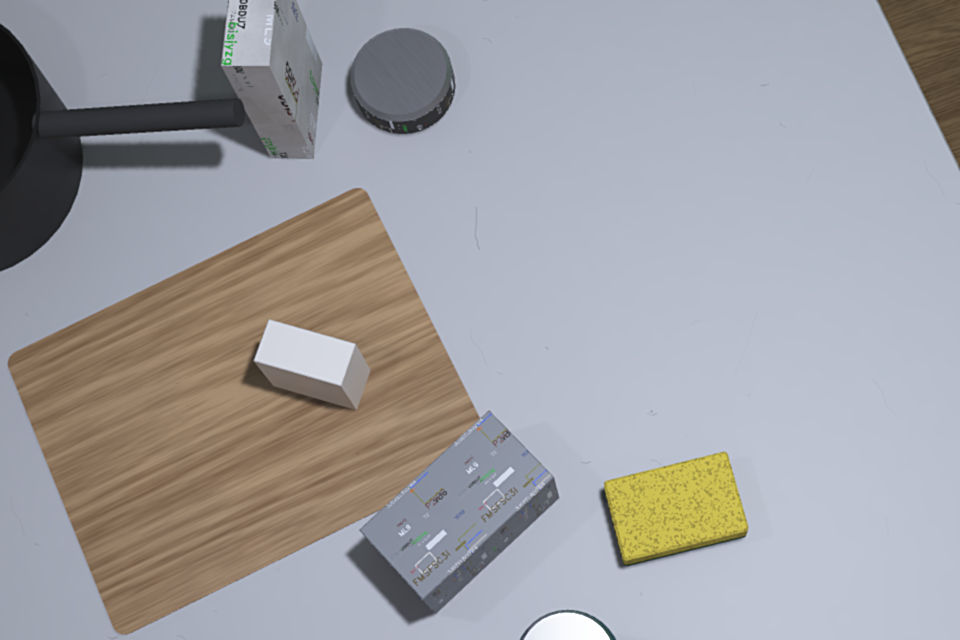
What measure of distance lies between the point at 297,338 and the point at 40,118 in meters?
0.270

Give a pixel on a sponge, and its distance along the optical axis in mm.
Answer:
(676, 508), 1279 mm

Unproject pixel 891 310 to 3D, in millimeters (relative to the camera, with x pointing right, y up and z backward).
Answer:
(324, 7, -1340)

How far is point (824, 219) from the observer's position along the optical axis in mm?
1368

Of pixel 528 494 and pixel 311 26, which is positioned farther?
pixel 311 26

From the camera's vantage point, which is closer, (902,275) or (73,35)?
(902,275)

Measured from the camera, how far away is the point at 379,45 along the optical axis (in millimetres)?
1413

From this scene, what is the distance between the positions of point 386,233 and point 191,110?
197 mm

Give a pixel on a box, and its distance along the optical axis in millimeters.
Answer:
(312, 364), 1291 millimeters

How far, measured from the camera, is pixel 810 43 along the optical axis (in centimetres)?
141.5

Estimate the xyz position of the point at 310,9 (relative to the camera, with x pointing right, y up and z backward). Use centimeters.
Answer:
(-14.7, 26.9, -146.9)

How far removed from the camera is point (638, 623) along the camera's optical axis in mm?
1285

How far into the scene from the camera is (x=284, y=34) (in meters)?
1.306

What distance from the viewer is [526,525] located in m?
1.304

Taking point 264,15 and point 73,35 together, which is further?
point 73,35

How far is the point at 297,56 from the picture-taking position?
4.441 ft

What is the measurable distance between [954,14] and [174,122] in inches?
48.40

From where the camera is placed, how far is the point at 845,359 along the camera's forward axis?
52.41 inches

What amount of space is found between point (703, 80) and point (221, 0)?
1.391ft
